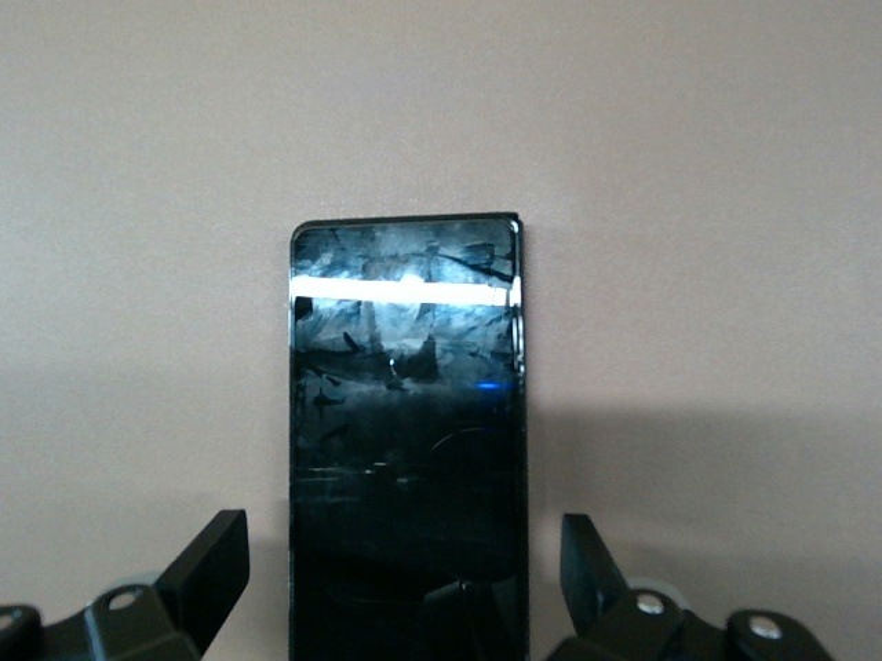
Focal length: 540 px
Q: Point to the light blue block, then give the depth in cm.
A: I'd need a view that shows the light blue block, and this one doesn't.
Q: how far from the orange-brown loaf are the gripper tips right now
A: I can't spot any orange-brown loaf.
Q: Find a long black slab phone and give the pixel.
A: (408, 442)
